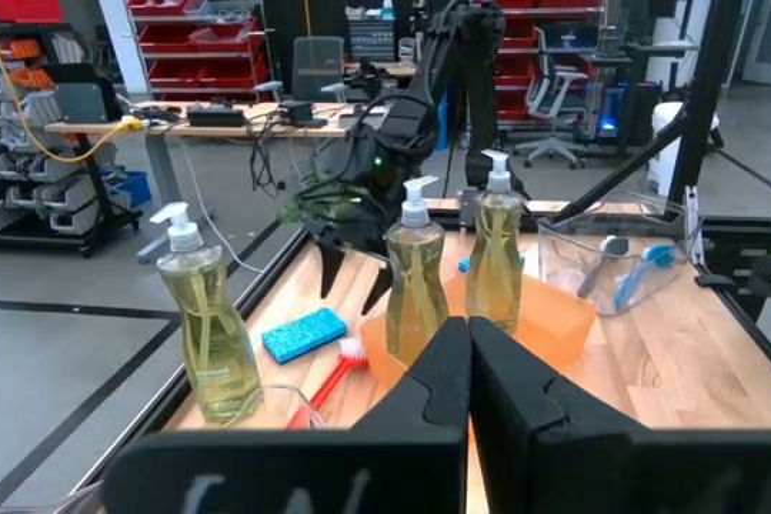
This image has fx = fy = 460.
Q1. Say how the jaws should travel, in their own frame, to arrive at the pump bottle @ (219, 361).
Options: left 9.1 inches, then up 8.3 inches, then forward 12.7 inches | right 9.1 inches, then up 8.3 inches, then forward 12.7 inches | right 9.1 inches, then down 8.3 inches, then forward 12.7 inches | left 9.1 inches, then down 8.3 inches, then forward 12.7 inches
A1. left 9.1 inches, then down 8.3 inches, then forward 12.7 inches

